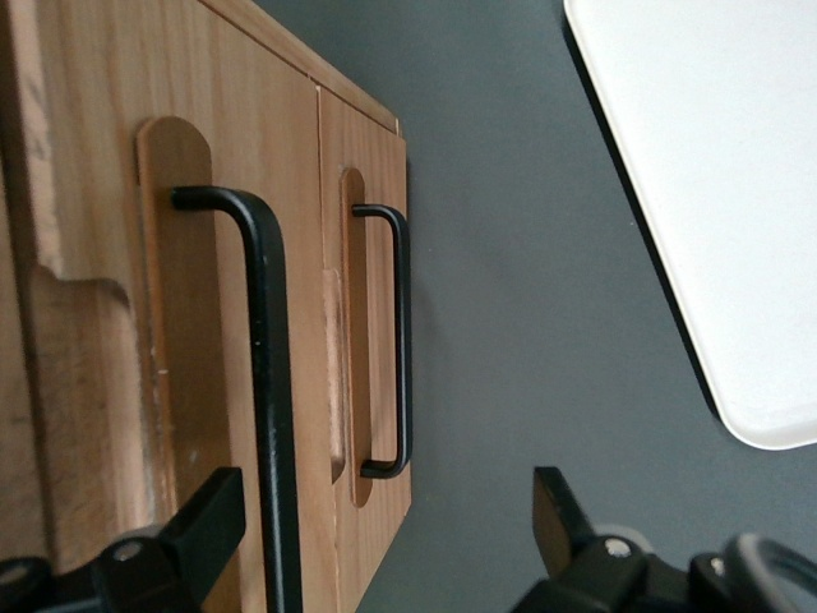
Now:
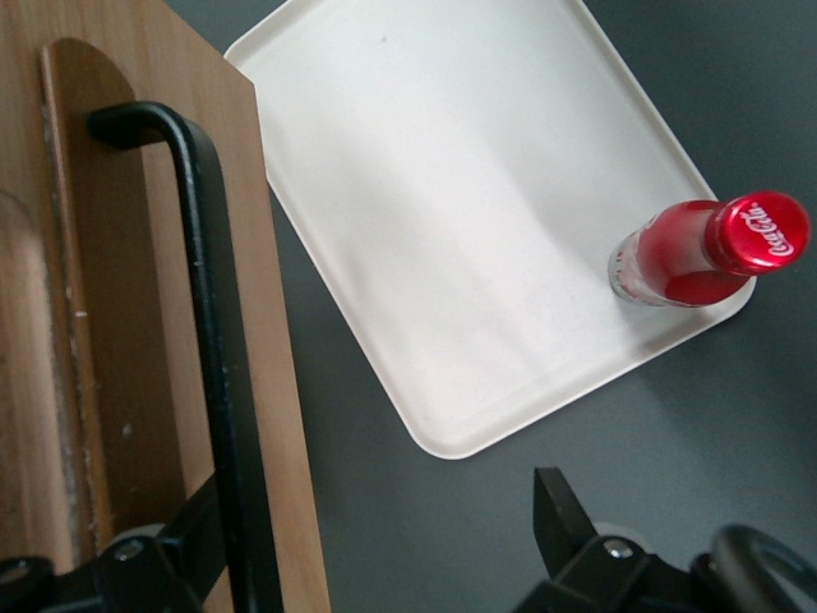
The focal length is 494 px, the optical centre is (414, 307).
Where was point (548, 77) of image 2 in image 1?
out of view
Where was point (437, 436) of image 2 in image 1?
[744, 421]
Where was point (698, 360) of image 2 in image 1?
out of view
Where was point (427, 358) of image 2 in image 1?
[748, 345]
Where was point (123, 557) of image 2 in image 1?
on the gripper
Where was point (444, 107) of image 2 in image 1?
out of view
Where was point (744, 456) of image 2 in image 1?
out of view
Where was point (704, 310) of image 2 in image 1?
out of view
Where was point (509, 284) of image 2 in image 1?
out of view
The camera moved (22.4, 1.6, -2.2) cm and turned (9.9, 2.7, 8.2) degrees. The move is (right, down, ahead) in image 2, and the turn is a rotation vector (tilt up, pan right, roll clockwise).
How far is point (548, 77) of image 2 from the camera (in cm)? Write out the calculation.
In image 1: out of view, so can't triangulate
Estimated depth ≈ 36.2 cm
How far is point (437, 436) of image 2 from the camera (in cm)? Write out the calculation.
In image 1: (744, 421)
Lens distortion: small
With the camera's turn undone = (744, 421) rotated by (-9.9, -2.7, -8.2) degrees = (745, 461)
Disparity in x = 745 - 437 = 308 px
Pixels from centre = 745 - 414 = 331 px
Depth = (focal length × move right - pixels from centre × move ahead) / disparity = (494 × 22.4 - 331 × (-2.2)) / 308 = (11065.6 - (-728.2)) / 308 = 11793.8 / 308 = 38.3 cm
